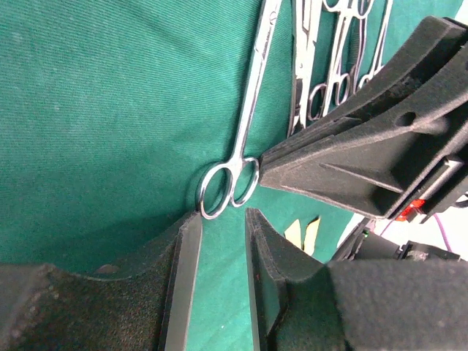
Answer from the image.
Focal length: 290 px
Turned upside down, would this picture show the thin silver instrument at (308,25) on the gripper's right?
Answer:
No
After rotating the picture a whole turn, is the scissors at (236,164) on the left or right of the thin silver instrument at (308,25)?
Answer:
Left
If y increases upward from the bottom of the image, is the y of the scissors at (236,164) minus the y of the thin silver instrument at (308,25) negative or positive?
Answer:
Negative
